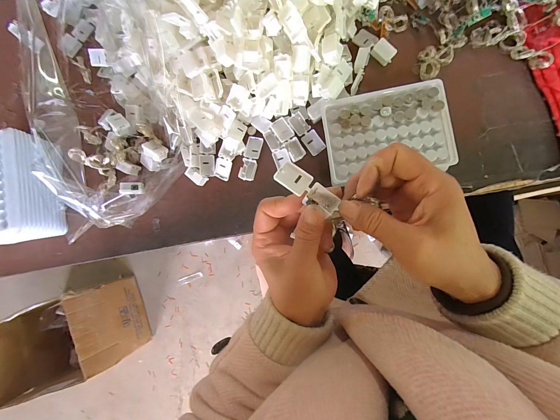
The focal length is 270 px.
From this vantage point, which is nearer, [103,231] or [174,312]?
[103,231]

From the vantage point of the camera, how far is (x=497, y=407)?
0.482 ft

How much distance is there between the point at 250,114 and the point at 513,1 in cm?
31.0

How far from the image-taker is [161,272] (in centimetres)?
112.6

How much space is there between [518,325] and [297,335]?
168 mm

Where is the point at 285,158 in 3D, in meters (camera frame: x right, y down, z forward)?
(0.006, -0.064, 0.343)

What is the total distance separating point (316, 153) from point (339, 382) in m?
0.241

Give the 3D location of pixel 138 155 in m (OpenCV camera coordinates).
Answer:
(-0.188, -0.072, 0.364)

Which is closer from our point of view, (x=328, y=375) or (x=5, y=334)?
(x=328, y=375)

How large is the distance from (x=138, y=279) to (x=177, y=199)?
3.067 ft

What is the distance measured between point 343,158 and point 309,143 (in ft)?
0.175

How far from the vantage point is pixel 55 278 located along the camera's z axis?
1435 millimetres

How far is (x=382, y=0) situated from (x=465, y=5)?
0.092 m

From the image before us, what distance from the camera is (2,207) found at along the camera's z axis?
0.323m

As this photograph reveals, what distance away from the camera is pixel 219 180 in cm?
35.7

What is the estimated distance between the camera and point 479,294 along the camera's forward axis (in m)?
0.197

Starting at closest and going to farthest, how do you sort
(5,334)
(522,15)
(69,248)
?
(522,15) → (69,248) → (5,334)

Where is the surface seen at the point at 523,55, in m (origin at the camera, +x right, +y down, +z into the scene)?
(0.271, -0.172, 0.306)

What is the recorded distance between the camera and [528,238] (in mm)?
851

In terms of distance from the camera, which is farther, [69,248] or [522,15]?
[69,248]

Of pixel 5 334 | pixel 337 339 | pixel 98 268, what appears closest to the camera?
pixel 337 339

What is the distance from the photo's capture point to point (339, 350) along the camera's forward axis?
0.816ft

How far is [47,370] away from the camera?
103.0cm
